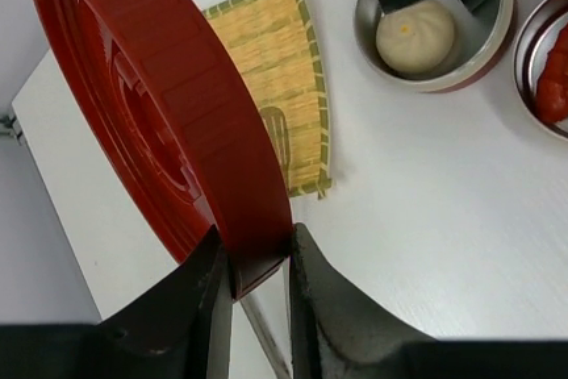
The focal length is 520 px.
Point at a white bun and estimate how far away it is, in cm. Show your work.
Pixel: (426, 36)
Edges: (377, 51), (455, 28)
Span in the image = sqrt((455 - 377)**2 + (51 - 28)**2) = 81 px
Real span ~ 6.0 cm
Depth = focal length * real span / span in the image = 520 * 6.0 / 81 = 38.5 cm
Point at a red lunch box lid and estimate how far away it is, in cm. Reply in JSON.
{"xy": [157, 95], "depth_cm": 10.5}
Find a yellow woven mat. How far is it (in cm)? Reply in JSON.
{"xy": [282, 75], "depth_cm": 49.9}
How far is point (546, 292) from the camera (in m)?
0.38
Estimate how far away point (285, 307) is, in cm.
50.3
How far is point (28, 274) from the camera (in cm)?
70.9
